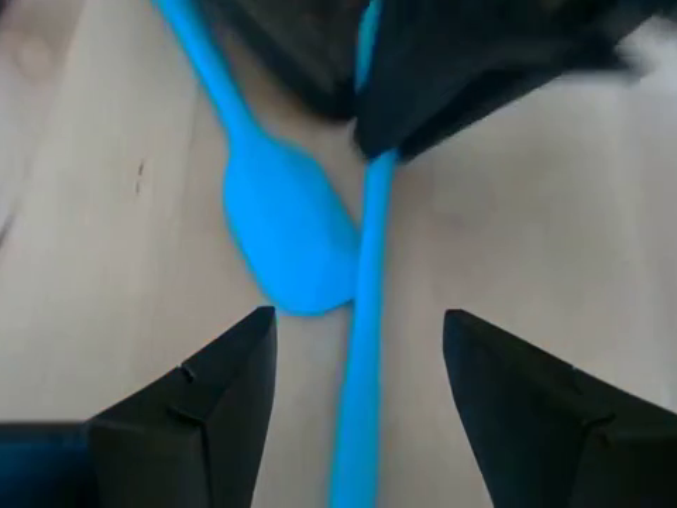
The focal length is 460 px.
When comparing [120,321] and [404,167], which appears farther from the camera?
[404,167]

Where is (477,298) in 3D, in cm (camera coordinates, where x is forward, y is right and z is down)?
(17.0, 5.1, 1.6)

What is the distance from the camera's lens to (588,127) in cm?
20.8

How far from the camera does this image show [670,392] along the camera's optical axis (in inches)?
6.87

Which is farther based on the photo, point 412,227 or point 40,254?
point 412,227

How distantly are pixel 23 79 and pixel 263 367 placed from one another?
147 millimetres

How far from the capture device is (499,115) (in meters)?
0.199

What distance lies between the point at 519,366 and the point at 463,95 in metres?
0.095

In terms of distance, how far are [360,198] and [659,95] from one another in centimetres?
16.6

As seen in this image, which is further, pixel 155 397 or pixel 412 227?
pixel 412 227

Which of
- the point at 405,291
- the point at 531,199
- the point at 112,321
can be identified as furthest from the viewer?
the point at 531,199

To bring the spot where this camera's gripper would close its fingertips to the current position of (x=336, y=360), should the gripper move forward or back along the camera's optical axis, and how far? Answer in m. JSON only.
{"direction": "forward", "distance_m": 0.041}

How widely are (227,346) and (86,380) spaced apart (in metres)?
0.079

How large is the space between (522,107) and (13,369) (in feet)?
0.705

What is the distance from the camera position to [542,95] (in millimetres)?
208

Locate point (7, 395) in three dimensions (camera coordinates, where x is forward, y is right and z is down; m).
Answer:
(0.127, -0.095, 0.041)

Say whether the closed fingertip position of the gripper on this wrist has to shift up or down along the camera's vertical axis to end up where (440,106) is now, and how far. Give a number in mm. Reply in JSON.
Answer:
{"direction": "up", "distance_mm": 64}

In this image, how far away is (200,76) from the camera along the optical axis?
0.170 metres

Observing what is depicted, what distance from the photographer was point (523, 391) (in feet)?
0.242

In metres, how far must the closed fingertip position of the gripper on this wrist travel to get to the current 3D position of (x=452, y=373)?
0.022

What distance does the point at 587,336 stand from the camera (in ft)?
0.573

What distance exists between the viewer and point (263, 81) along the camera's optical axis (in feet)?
0.586

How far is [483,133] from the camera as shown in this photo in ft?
0.637

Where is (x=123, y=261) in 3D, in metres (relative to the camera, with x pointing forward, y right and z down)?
(0.146, -0.070, 0.003)

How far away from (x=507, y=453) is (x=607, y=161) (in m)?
0.171

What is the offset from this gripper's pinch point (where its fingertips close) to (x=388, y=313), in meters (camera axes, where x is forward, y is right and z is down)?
(0.051, 0.011, 0.003)

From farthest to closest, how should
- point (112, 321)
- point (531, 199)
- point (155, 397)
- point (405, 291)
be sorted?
point (531, 199)
point (405, 291)
point (112, 321)
point (155, 397)
